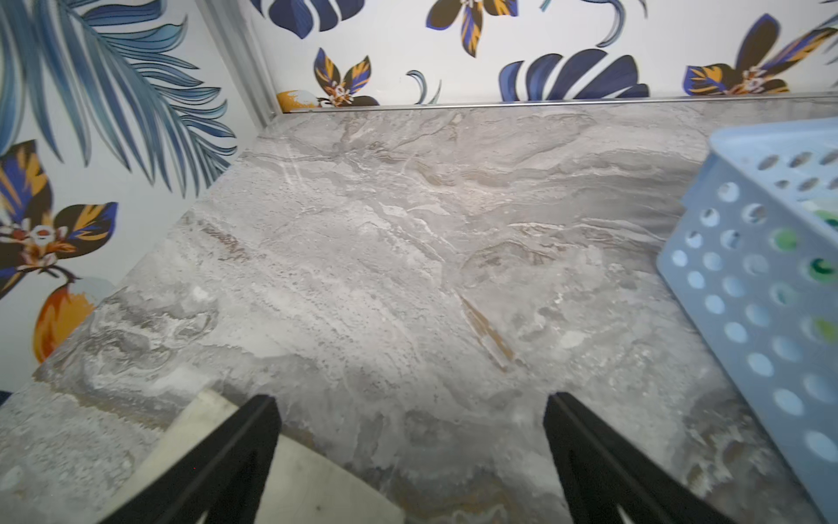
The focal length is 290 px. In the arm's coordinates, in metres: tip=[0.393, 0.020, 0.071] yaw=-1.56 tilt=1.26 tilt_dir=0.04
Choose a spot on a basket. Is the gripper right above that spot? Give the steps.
Basket: at (749, 255)
Spot straight below the gripper: (423, 459)
Gap right in the image ≈ 0.154 m
Gap up in the image ≈ 0.059 m
Image right, in the arm's axes = (cos(yaw), sin(yaw)) = (cos(-1.56), sin(-1.56)) = (0.011, -1.000)
Image up, in the arm's axes = (-sin(yaw), cos(yaw)) = (1.000, 0.011)
Move = gap right * image right + gap up * image up = 0.154 * (0.011, -1.000) + 0.059 * (1.000, 0.011) = (0.061, -0.153) m
New position = tip + move = (0.393, 0.020) + (0.061, -0.153) = (0.454, -0.133) m
Distance to move = sqrt(0.061^2 + (-0.153)^2) = 0.165 m
Lined up (within 0.02 m)? 0.165 >= 0.02, so no
